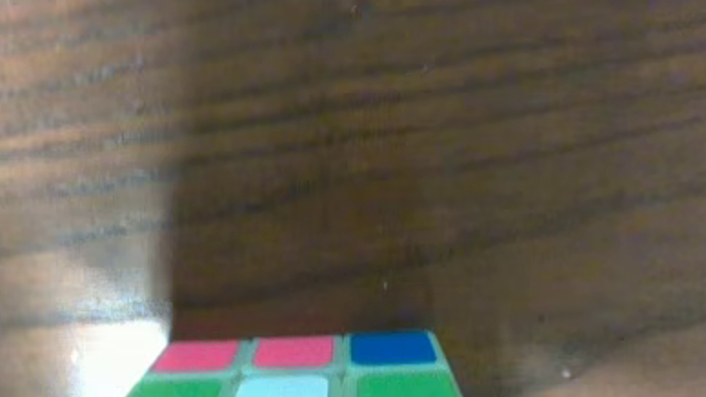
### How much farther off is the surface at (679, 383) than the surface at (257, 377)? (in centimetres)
2.6 centimeters.

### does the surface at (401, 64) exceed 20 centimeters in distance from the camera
No.

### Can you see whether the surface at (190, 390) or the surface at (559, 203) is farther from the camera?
The surface at (559, 203).

